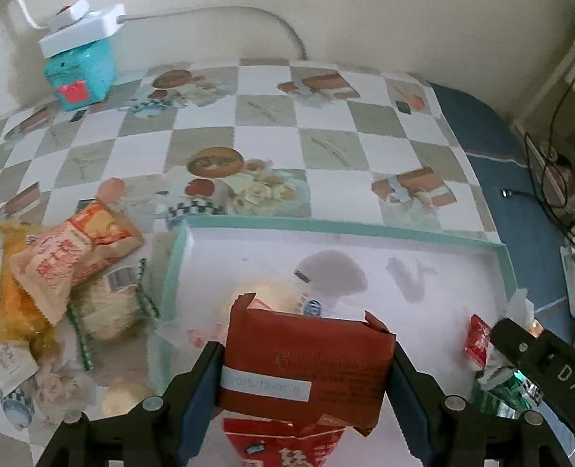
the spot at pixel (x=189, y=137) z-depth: 28 centimeters
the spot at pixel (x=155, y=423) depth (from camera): 6 centimeters
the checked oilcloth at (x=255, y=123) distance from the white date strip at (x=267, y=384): 27 centimeters
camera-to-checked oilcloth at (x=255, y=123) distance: 29 centimeters
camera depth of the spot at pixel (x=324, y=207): 25 centimeters
